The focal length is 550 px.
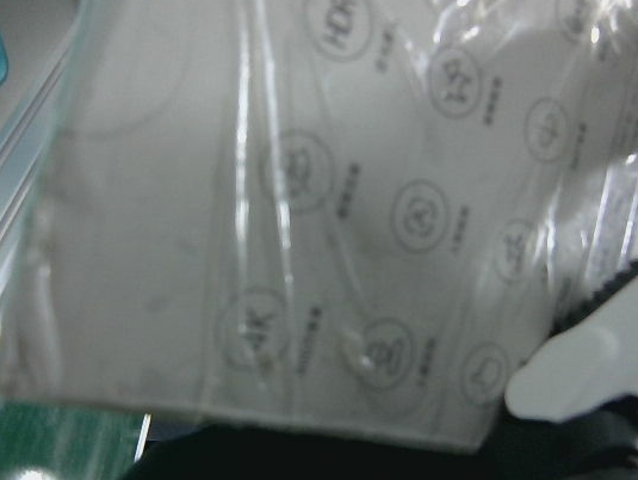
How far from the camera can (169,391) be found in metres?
0.088

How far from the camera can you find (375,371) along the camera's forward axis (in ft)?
0.324

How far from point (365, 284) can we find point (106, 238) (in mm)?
44

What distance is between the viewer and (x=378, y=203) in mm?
98

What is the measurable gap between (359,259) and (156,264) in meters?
0.034

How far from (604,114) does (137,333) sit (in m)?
0.101

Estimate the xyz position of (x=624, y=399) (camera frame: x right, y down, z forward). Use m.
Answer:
(0.055, 0.029, 0.099)

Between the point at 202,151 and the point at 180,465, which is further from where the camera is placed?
the point at 180,465

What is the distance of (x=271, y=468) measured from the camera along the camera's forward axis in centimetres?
11.2

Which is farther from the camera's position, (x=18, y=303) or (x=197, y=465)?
(x=197, y=465)

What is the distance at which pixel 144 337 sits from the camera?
0.286 feet

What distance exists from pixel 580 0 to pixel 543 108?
23mm

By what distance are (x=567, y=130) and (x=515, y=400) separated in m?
0.054

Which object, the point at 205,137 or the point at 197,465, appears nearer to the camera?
the point at 205,137

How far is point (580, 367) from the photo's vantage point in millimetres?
101

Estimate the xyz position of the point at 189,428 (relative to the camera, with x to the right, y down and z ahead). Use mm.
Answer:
(-29, 42, 123)

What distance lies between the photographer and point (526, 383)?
107 mm

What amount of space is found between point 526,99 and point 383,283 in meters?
0.045

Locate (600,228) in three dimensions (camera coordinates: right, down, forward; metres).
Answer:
(0.059, -0.002, 0.117)

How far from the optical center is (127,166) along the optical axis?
0.281 feet

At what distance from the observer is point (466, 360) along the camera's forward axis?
0.104 metres
